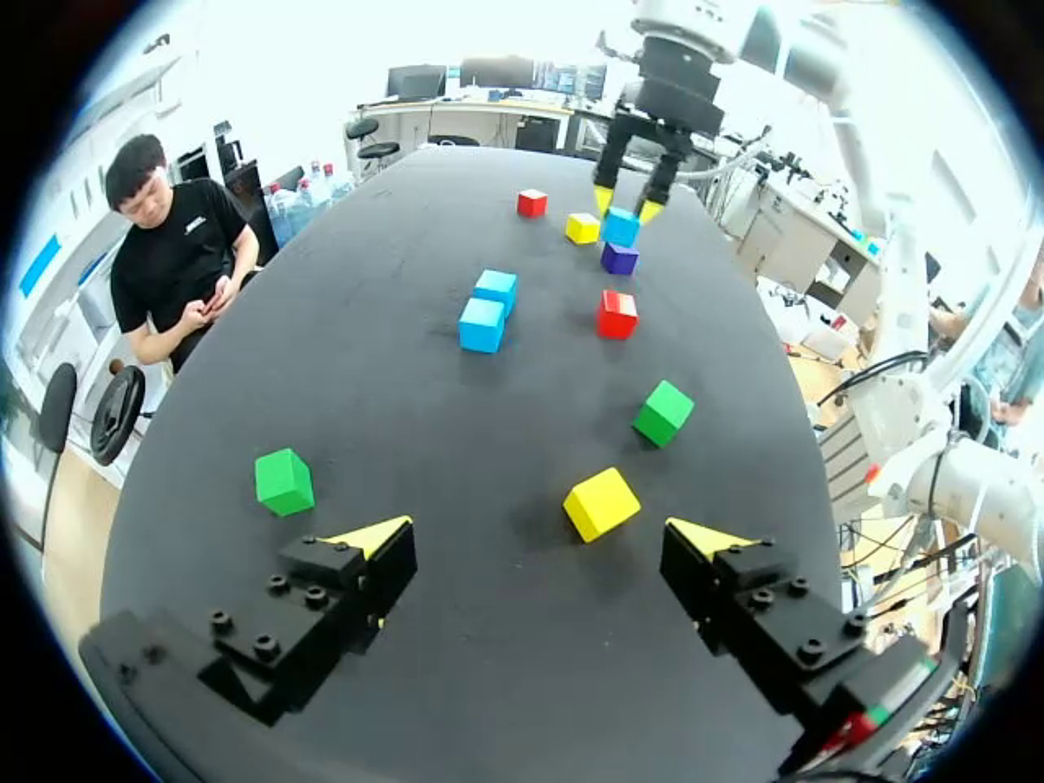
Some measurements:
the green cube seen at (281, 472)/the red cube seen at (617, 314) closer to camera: the green cube
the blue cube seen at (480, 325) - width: 35 millimetres
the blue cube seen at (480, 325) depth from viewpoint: 254 millimetres
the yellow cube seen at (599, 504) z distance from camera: 182 millimetres
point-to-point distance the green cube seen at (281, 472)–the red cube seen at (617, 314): 280 millimetres
